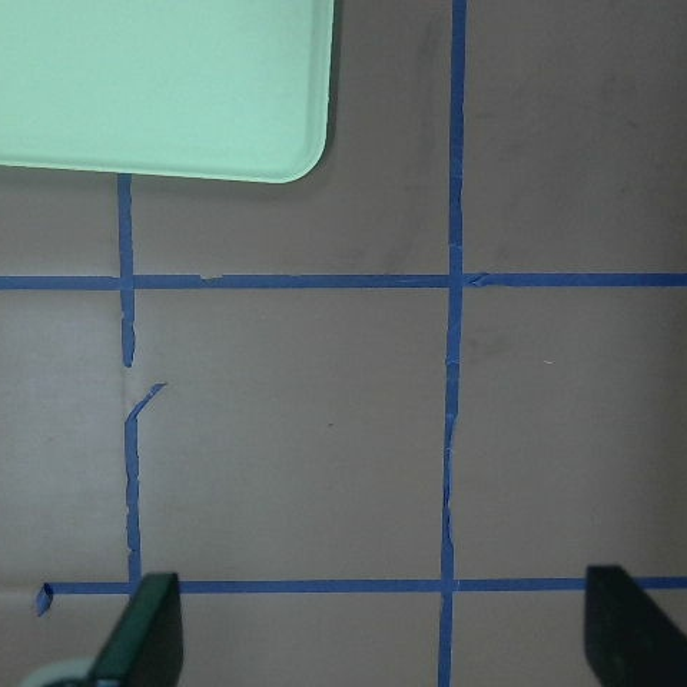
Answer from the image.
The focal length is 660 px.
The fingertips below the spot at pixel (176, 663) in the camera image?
No
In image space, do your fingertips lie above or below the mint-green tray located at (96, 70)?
Below
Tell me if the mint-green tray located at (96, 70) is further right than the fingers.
No
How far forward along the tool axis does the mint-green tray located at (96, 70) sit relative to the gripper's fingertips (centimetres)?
Approx. 32.3 centimetres
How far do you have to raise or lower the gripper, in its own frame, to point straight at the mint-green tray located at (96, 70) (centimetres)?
21.6 centimetres up
